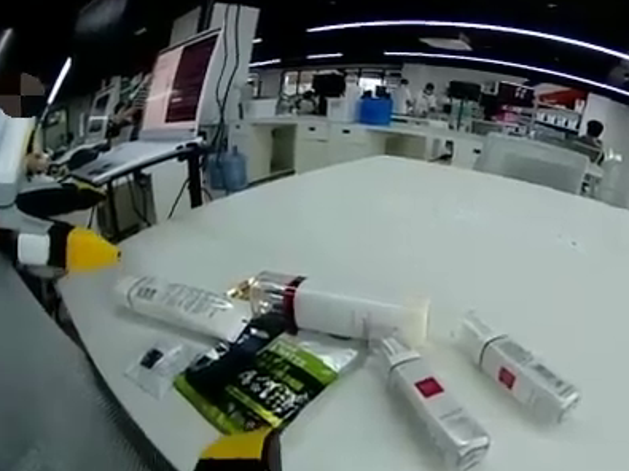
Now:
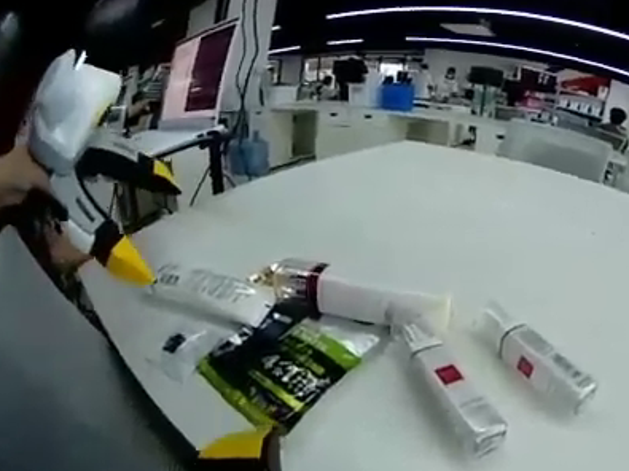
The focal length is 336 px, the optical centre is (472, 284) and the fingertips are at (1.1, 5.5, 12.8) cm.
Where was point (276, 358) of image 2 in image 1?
[253, 374]
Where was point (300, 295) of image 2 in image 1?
[277, 309]
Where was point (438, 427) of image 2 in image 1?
[419, 441]
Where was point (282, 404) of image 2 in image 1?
[260, 421]
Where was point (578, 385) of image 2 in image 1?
[561, 395]
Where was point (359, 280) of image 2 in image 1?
[336, 292]
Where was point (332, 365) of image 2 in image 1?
[310, 380]
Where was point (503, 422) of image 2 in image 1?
[486, 434]
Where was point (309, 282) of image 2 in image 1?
[286, 296]
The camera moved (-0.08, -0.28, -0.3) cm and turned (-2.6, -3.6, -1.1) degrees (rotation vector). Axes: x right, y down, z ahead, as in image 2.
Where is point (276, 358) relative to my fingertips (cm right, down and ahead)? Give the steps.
Match in image 1: (253, 374)
Lens distortion: too large to triangulate
Estimated depth ≈ 22.2 cm
Right of the camera ≈ -15.1 cm
Down from the camera ≈ 5.7 cm
From the fingertips = (right, down, depth) - fingertips = (-15.1, 5.7, 22.2) - (1.1, 5.5, 12.8) = (-16.2, 0.2, 9.4) cm
If I closed now, would that point be between the fingertips? no
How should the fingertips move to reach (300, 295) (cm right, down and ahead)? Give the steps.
Match in image 1: (277, 309)
Lens distortion: too large to triangulate
Estimated depth ≈ 27.9 cm
Right of the camera ≈ -15.8 cm
Down from the camera ≈ 1.0 cm
From the fingertips = (right, down, depth) - fingertips = (-15.8, 1.0, 27.9) - (1.1, 5.5, 12.8) = (-16.9, -4.5, 15.1) cm
If I closed now, would that point be between the fingertips? no
